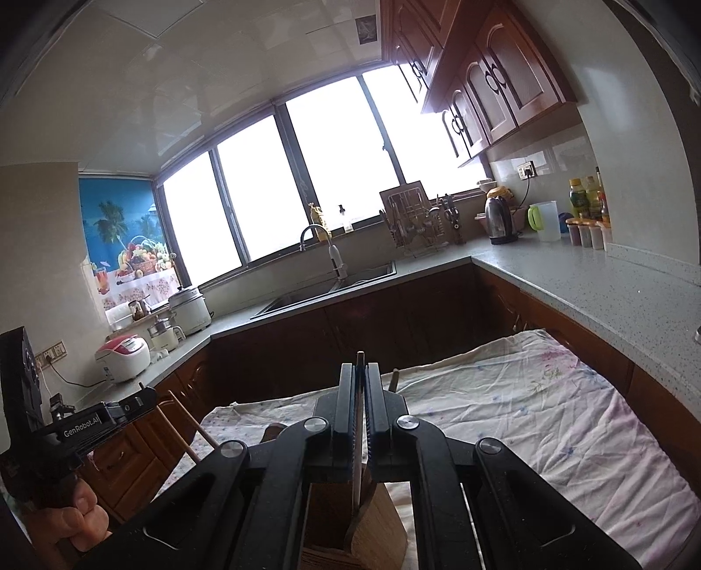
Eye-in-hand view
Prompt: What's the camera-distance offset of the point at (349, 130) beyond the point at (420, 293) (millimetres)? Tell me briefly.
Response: 509 millimeters, approximately.

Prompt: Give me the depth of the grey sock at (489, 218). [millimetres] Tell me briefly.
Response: No grey sock in view, so I can't say.

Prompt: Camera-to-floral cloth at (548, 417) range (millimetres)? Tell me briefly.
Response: Depth: 276 millimeters.

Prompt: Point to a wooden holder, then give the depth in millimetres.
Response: (368, 526), 136 millimeters

